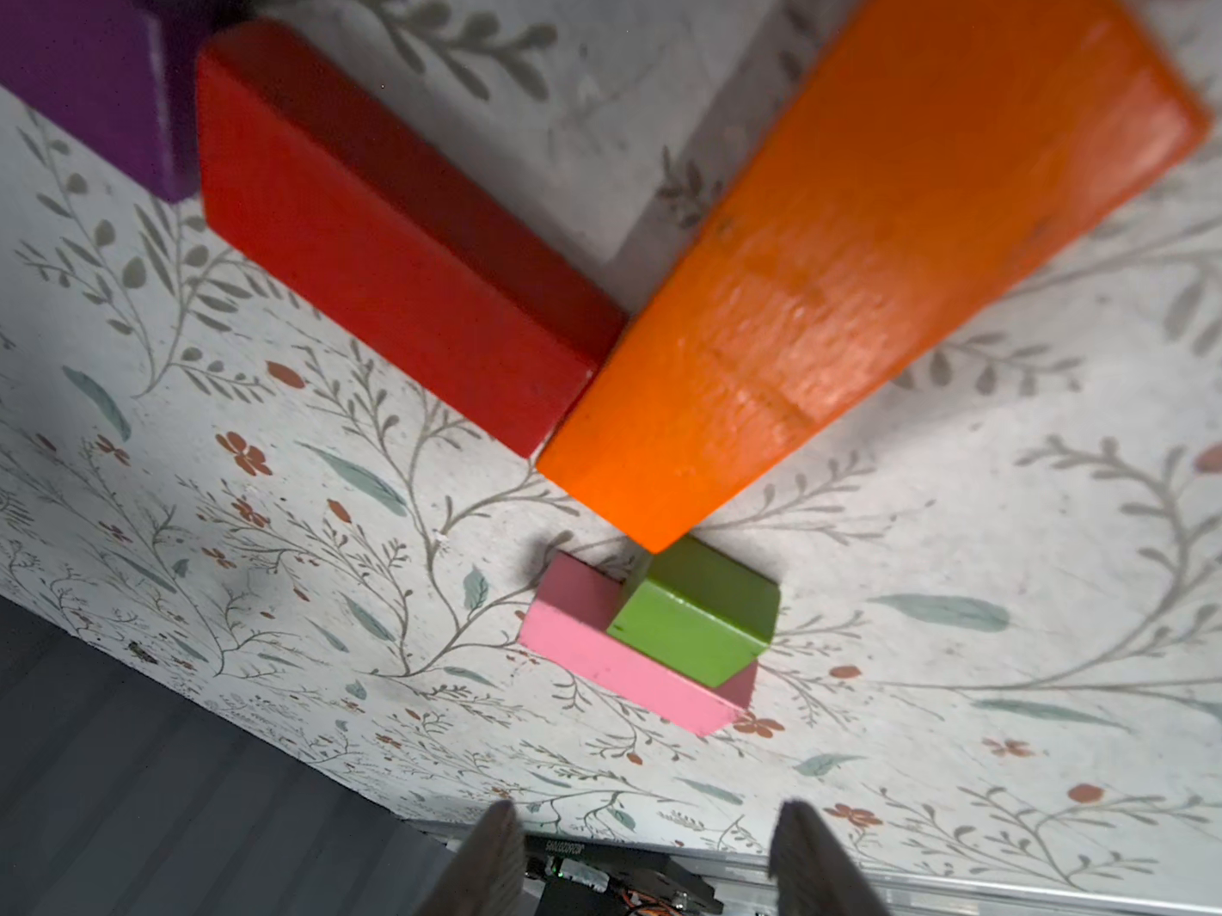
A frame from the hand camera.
**Hey, how wide's the red rectangular block located at x=334, y=197?**
Approximately 3.1cm.

**Hey, how wide's the green cube located at x=696, y=616?**
Approximately 3.2cm.

**How far does the camera sit from the pink block located at x=575, y=605?**
Approximately 14.4cm.

**Please tell me the depth of the red rectangular block located at x=334, y=197 as seen from the camera.**
Approximately 7.8cm.

